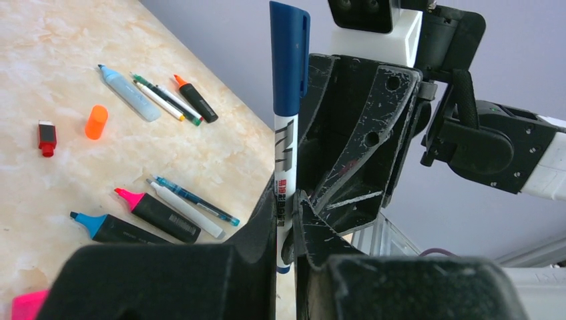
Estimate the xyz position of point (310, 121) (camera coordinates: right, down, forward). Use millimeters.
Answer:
(14, -24, 179)

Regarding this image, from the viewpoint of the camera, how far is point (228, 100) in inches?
21.83

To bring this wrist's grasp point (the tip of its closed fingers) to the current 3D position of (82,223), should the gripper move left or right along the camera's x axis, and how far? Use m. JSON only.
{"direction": "left", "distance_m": 0.186}

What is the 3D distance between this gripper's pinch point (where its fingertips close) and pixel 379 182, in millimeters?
69

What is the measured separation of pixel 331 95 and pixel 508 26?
44.4 cm

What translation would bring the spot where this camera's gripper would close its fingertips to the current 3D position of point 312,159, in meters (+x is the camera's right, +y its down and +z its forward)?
(0.016, -0.020, 0.039)

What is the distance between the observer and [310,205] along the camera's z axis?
4.74 inches

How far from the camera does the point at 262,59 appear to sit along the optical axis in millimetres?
601

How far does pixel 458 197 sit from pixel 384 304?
652mm

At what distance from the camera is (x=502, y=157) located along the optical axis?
0.669 ft

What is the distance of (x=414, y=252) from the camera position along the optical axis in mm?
640

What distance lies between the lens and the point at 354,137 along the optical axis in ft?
0.536

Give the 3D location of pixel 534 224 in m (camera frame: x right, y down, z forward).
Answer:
(0.481, 0.125, 0.555)

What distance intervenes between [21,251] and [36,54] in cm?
25.2

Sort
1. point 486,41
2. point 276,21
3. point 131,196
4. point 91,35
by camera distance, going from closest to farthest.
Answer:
point 276,21, point 131,196, point 91,35, point 486,41

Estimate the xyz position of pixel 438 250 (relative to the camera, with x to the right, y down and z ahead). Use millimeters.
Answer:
(339, 204, 644)

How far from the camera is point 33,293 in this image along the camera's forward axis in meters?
0.208

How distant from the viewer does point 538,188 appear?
0.706 ft

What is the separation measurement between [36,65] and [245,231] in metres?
0.397

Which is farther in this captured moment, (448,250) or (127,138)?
(448,250)

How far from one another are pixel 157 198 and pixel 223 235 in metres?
0.089

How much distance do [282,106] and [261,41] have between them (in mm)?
521

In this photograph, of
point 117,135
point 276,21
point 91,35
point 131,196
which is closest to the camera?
point 276,21

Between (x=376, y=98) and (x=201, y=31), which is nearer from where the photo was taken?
(x=376, y=98)

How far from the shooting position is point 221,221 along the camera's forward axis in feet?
1.216

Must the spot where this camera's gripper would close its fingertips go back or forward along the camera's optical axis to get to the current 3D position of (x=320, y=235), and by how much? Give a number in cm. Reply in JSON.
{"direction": "back", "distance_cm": 6.0}

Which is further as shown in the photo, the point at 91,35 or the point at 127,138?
the point at 91,35
